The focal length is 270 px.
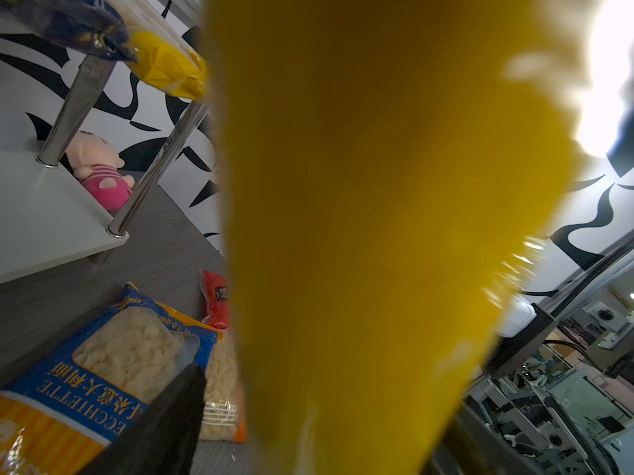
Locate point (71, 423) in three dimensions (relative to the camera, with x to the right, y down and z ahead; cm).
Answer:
(-24.2, 17.1, 25.5)

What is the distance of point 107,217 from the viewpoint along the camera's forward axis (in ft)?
1.451

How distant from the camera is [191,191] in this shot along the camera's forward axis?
814 mm

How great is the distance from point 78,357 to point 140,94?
22.21 inches

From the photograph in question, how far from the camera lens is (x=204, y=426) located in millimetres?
370

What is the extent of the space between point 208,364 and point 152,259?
26.6 cm

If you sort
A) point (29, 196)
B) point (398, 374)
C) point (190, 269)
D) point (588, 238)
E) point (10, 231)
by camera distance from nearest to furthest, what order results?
point (398, 374) < point (10, 231) < point (29, 196) < point (190, 269) < point (588, 238)

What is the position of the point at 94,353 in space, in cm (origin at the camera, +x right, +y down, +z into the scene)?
(-26.8, 13.0, 30.9)

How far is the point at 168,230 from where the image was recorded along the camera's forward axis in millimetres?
651

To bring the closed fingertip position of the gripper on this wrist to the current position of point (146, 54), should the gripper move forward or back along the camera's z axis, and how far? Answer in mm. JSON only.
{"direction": "forward", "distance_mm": 54}

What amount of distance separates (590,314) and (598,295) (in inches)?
1.78

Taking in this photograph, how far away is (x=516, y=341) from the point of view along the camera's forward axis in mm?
385

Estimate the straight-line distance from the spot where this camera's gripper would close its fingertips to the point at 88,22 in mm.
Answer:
184

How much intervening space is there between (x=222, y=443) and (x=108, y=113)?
0.668m

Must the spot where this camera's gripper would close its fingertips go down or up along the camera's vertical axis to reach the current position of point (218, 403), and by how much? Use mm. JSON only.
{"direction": "down", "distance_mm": 180}

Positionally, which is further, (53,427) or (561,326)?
(561,326)

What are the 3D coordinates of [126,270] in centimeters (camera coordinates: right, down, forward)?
(-35.7, 5.7, 47.9)

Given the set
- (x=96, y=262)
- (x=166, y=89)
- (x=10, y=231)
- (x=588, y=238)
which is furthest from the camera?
(x=588, y=238)

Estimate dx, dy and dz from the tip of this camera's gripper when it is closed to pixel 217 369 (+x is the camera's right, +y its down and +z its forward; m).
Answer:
(-0.152, 0.148, 0.323)

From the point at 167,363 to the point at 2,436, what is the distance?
0.153 metres

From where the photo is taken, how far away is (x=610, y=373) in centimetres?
52.6

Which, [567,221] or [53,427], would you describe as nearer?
[53,427]

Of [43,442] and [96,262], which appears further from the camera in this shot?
[96,262]

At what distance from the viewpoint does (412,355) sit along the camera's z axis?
0.267 feet

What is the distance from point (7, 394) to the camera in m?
0.244

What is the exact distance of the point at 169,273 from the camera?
557 millimetres
